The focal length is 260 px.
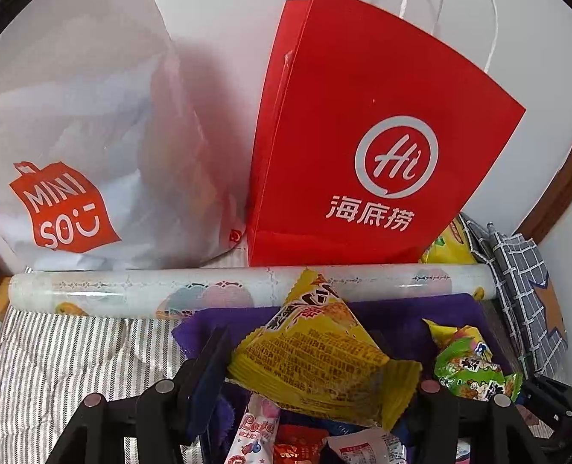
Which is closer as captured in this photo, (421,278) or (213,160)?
(213,160)

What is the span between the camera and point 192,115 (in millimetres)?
200

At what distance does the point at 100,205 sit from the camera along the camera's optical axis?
152 millimetres

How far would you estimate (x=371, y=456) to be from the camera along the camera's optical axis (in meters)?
0.128

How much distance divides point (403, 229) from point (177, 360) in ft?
0.850

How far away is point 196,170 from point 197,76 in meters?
0.112

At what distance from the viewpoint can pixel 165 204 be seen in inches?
7.12

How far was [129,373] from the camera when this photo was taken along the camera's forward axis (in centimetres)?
16.5

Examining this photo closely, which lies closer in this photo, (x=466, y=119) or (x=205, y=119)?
(x=466, y=119)

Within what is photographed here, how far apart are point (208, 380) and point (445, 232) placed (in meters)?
0.388

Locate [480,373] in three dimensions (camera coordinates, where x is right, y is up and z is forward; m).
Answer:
(0.136, -0.094, 0.125)

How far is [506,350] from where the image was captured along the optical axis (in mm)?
260

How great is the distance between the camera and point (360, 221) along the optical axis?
0.256m

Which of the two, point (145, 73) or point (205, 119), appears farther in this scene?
point (205, 119)

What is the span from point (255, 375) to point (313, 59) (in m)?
0.185

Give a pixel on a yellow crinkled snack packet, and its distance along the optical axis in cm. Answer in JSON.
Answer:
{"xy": [323, 355], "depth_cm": 8.3}

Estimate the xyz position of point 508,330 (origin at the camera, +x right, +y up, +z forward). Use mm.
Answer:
(350, -140, 277)

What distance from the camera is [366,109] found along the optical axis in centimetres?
17.9
